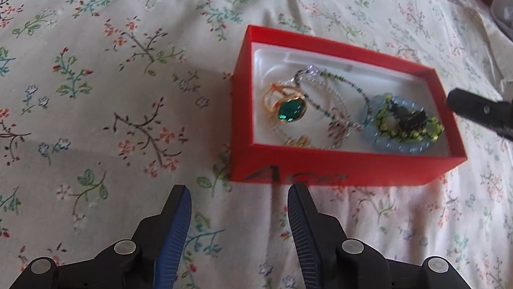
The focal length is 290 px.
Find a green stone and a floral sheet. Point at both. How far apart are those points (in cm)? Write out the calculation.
Green stone: pixel (290, 111), depth: about 17.6 cm
Floral sheet: pixel (85, 28), depth: about 22.4 cm
Offset across the image: about 18.7 cm
Depth offset = 22.4 - 17.6 = 4.8 cm
Distance = sqrt(offset across the image^2 + depth offset^2) = sqrt(18.7^2 + 4.8^2) = 19.3 cm
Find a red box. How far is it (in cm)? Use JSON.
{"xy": [255, 163], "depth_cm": 16.7}
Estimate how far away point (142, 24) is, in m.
0.244
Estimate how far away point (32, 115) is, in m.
0.170
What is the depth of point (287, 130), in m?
0.180
